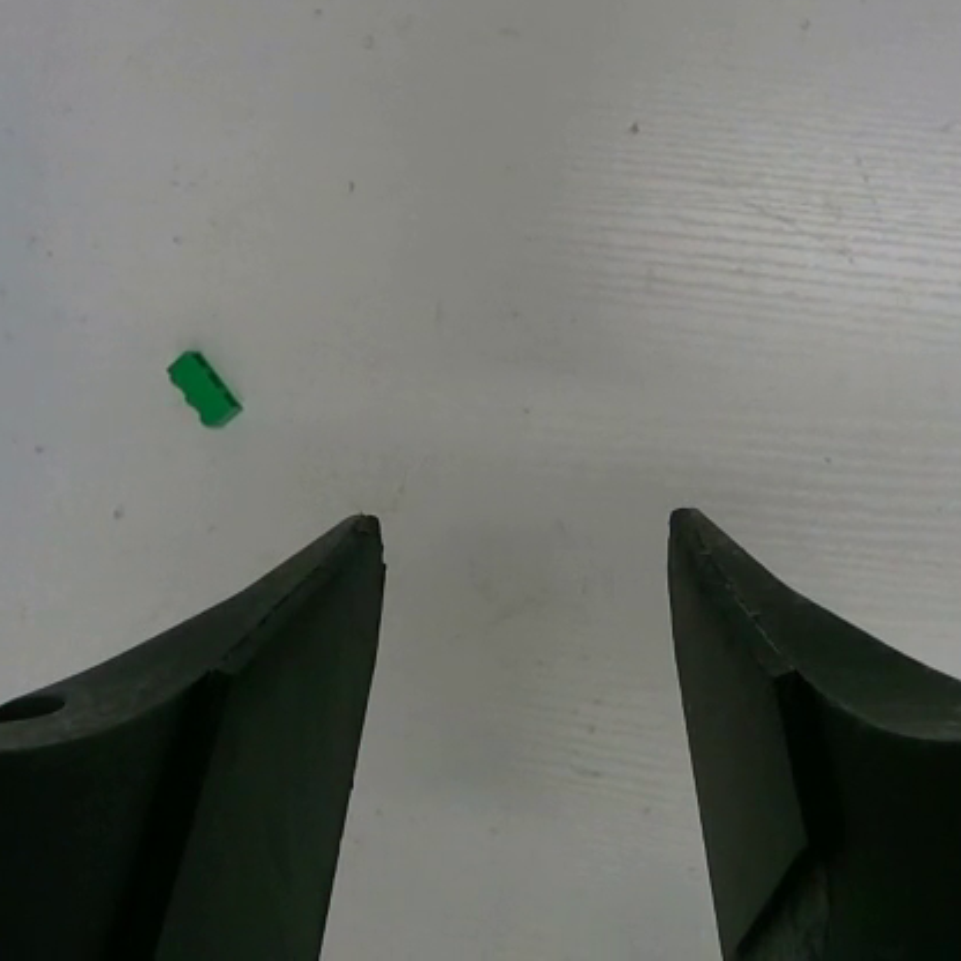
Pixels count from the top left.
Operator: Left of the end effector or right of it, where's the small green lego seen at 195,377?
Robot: left
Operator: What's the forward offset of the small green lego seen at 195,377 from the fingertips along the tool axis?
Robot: ~10.9 cm
